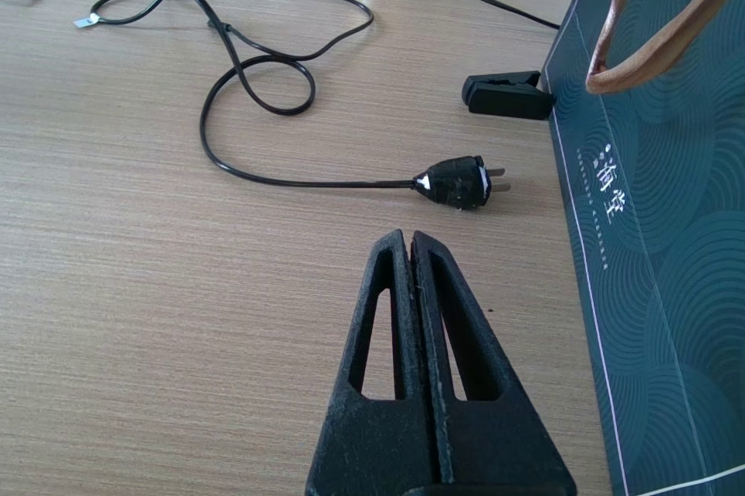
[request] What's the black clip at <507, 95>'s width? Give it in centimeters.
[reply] 2.4 centimeters
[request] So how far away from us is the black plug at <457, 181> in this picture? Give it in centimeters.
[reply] 24.2 centimeters
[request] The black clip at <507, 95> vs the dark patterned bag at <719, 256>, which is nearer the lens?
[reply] the dark patterned bag
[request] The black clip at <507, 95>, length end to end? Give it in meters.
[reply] 0.049 meters
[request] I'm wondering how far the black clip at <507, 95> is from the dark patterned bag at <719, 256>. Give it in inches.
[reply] 6.0 inches
